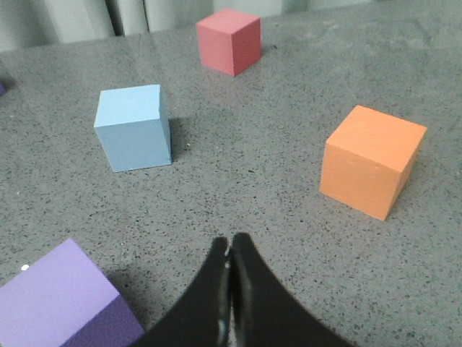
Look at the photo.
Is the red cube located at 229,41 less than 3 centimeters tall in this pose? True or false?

false

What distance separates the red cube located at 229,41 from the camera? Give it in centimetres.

44.8 centimeters or so.

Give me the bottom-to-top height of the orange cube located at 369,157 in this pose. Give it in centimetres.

It's 6.2 centimeters tall.

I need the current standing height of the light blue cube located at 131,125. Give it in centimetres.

It stands 6.0 centimeters high.

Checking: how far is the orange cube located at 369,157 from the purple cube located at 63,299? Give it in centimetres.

About 22.6 centimeters, straight-line.

